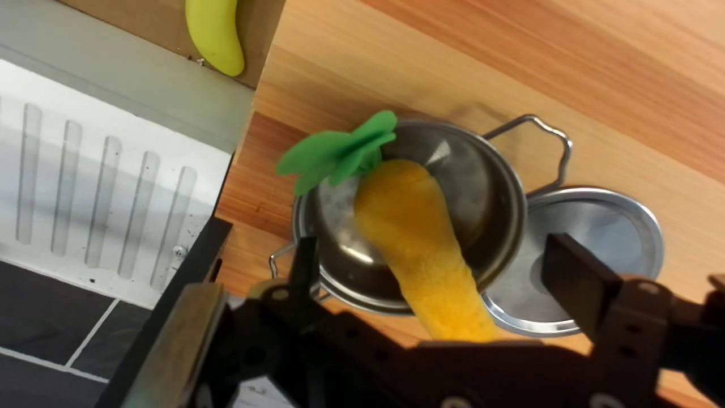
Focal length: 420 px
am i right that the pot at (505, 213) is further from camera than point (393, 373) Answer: yes
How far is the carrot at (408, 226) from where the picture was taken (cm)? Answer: 18.8 cm
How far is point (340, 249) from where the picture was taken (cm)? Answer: 22.2 cm
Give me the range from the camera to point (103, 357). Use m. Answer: 0.218 m
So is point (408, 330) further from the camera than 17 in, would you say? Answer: no
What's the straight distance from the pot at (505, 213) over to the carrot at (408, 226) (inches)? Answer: 1.9 in
